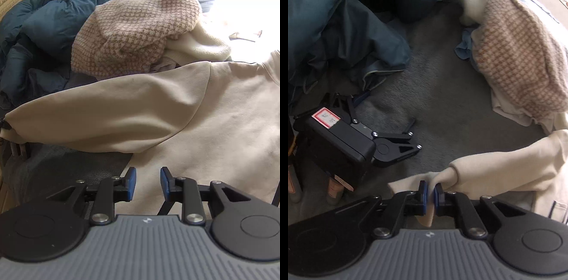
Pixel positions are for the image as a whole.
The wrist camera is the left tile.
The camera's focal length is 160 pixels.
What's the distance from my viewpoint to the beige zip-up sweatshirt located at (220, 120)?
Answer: 9.3 in.
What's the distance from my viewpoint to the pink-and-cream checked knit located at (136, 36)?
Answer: 10.3 in.
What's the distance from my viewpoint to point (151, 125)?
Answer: 10.0 in.
